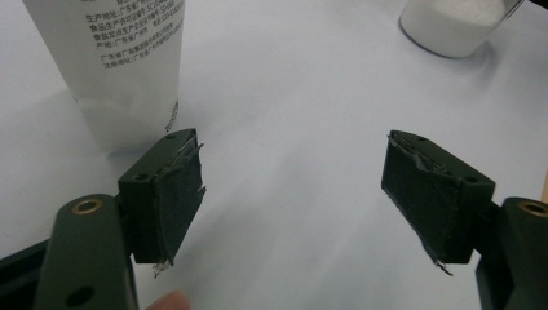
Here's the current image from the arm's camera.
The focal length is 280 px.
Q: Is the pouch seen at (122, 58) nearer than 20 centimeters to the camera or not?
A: yes
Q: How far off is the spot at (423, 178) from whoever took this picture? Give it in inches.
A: 3.3
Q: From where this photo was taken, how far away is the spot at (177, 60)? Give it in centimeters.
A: 13.0
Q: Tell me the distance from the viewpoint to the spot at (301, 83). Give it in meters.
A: 0.197
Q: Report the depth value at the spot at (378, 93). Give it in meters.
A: 0.208
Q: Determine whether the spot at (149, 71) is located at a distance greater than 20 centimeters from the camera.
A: no
